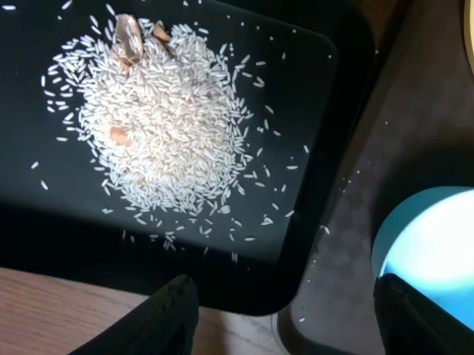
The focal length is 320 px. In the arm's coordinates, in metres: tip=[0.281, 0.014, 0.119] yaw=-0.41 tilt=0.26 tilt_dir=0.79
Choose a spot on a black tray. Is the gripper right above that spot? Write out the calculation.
Black tray: pixel (40, 231)
Spot straight below the gripper: (265, 187)
Error right in the image ≈ -0.150 m
Error up in the image ≈ -0.029 m
Image right, in the arm's axes = (cos(yaw), sin(yaw)) = (cos(-0.41), sin(-0.41)) = (0.917, -0.399)
Image up, in the arm's axes = (-sin(yaw), cos(yaw)) = (0.399, 0.917)
Move = error right × image right + error up × image up = -0.150 × (0.917, -0.399) + (-0.029) × (0.399, 0.917) = (-0.149, 0.033) m
Goal = tip + move = (0.281, 0.014) + (-0.149, 0.033) = (0.132, 0.047) m
Length of the move = √((-0.149)² + 0.033²) = 0.153 m
Lined up (within 0.02 m)? 0.153 ≥ 0.02, so no
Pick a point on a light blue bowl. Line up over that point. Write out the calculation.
Light blue bowl: pixel (469, 242)
Spot straight below the gripper: (265, 187)
Error right in the image ≈ 0.153 m
Error up in the image ≈ -0.044 m
Image right, in the arm's axes = (cos(yaw), sin(yaw)) = (cos(-0.41), sin(-0.41)) = (0.917, -0.399)
Image up, in the arm's axes = (-sin(yaw), cos(yaw)) = (0.399, 0.917)
Move = error right × image right + error up × image up = 0.153 × (0.917, -0.399) + (-0.044) × (0.399, 0.917) = (0.123, -0.101) m
Goal = tip + move = (0.281, 0.014) + (0.123, -0.101) = (0.404, -0.087) m
Length of the move = √(0.123² + (-0.101)²) = 0.159 m
Lined up before moving (within 0.02 m)? 0.159 ≥ 0.02, so no
